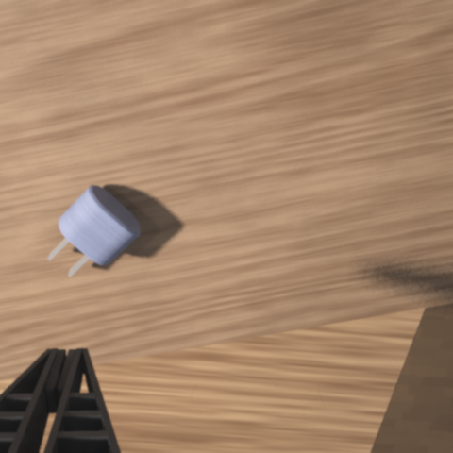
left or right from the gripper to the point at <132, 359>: Right
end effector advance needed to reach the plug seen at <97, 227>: 9 cm
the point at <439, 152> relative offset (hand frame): Right by 16 cm, up by 4 cm, forward by 11 cm
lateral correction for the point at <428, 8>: Right by 14 cm
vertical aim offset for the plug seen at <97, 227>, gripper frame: Up by 1 cm
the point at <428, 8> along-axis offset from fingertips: 10 cm
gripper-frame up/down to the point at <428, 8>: Up by 10 cm
